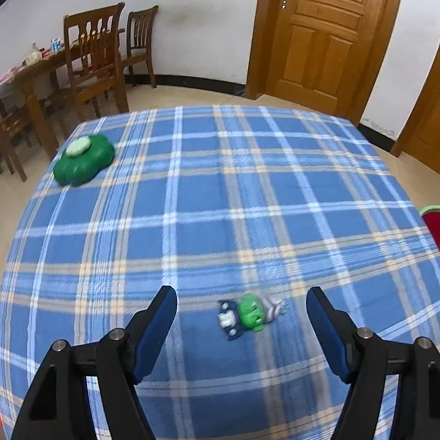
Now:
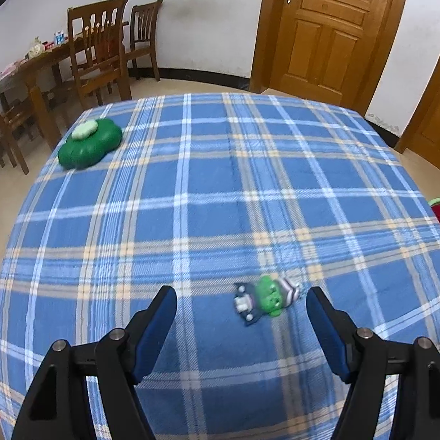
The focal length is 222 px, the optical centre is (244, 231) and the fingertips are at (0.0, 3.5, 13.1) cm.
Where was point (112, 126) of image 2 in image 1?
[105, 143]
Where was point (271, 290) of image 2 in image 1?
[252, 308]
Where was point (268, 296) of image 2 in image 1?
[249, 313]
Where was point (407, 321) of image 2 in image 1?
[391, 334]
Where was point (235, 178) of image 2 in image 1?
[222, 195]
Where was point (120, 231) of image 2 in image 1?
[113, 249]
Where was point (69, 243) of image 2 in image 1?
[66, 260]
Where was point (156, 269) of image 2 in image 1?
[147, 286]
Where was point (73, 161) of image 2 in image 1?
[68, 178]
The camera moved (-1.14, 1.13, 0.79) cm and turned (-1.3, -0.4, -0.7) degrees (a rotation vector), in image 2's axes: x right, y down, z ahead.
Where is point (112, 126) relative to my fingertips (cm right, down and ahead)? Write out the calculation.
Match in image 1: (105, 143)
Lens distortion: too large to triangulate
Estimated depth ≈ 22.9 cm
Right of the camera ≈ -17.1 cm
Down from the camera ≈ -13.6 cm
Offset = (right, down, depth) − fingertips = (-17.1, -13.6, 22.9) − (0.0, 3.5, 13.1) = (-17.1, -17.1, 9.8) cm
Would closing now pinch that exact spot? no
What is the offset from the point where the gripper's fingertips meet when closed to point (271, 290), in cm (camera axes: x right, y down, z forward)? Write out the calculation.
Match in image 1: (252, 308)
Lens distortion: small
Without the rotation = (252, 308) rotated by (1.3, 0.4, 0.7) degrees = (253, 303)
Parallax in x = 253 − 271 = -18 px
Pixels from centre = 253 − 244 = 9 px
Depth = (focal length × move right − pixels from centre × move ahead) ÷ parallax = (222 × (-1.14) − 9 × 0.79) ÷ (-18) = (-253.08 − 7.11) ÷ (-18) = -260.19 ÷ (-18) = 14.5 cm
Right of the camera ≈ 1.8 cm
Down from the camera ≈ 4.0 cm
Offset = (right, down, depth) − fingertips = (1.8, 4.0, 14.5) − (0.0, 3.5, 13.1) = (1.8, 0.5, 1.4) cm
Would closing now pinch that exact spot? maybe
